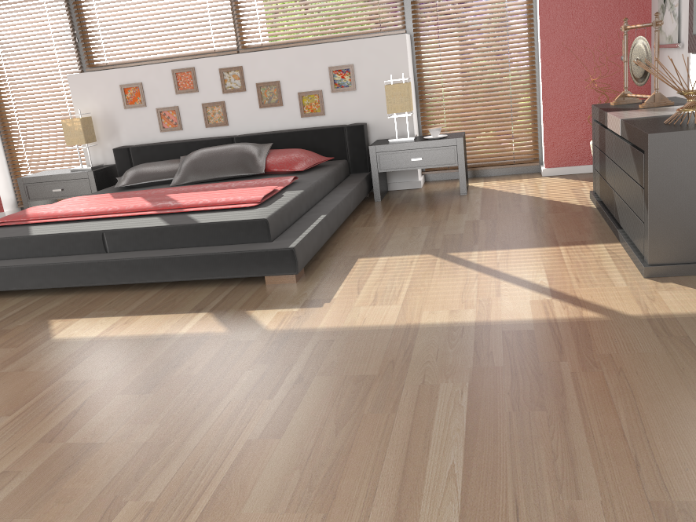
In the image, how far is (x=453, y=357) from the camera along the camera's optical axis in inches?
93.9

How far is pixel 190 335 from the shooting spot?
291 centimetres

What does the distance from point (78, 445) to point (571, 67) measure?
4.53 metres

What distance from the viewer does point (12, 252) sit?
3886mm

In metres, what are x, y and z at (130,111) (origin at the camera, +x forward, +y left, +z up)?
(5.97, 1.84, 1.27)

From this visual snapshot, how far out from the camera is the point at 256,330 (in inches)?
113

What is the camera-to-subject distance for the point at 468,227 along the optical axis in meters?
4.18

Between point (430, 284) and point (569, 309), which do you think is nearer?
point (569, 309)

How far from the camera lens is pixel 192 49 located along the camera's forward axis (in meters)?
5.99

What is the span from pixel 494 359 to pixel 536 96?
3.80 metres

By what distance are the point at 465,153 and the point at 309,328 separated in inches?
113

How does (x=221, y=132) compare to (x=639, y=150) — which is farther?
(x=221, y=132)

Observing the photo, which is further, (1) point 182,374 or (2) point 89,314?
(2) point 89,314

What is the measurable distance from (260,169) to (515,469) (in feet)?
12.2

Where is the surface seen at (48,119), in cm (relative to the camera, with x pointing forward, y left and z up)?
(644, 273, 129)

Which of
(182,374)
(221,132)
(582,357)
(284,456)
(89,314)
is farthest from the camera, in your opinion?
(221,132)

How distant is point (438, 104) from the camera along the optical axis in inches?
225

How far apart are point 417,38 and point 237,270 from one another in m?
3.04

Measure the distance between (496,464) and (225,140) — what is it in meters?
4.43

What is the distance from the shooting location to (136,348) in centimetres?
283

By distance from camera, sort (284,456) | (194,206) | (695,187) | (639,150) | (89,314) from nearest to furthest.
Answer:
(284,456)
(695,187)
(639,150)
(89,314)
(194,206)

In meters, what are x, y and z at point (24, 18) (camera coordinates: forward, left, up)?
(6.21, 2.83, 2.13)

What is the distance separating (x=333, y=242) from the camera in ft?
13.8
